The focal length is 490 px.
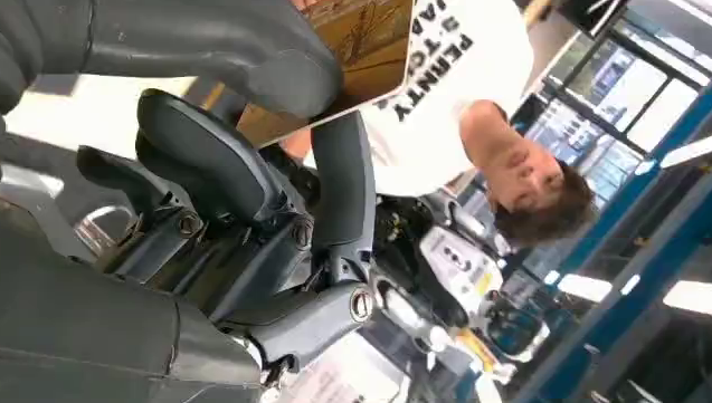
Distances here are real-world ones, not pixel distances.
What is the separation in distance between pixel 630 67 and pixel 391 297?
588.5cm

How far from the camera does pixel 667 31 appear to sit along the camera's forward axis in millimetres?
6244

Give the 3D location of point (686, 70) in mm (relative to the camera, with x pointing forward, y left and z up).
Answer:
(6162, -4095, 1622)

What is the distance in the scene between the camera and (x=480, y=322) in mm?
2044

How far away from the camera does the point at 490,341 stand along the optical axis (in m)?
2.07

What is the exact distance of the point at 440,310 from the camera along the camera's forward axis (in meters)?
2.01

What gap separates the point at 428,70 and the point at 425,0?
158 mm

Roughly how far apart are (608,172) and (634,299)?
2.95 metres

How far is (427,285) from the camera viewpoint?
203.5cm

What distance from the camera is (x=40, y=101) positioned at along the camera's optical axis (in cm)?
45.2

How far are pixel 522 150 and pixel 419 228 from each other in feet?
3.71

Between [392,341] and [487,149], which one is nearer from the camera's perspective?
[487,149]

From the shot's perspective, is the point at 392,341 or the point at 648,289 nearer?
the point at 648,289

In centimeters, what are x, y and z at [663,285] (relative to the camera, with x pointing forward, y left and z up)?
(388.8, -241.1, -66.1)

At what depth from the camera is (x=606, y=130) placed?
6360 millimetres

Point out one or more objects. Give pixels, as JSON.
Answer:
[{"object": "flat tan card", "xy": [366, 39]}]

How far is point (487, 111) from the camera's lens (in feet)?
3.63
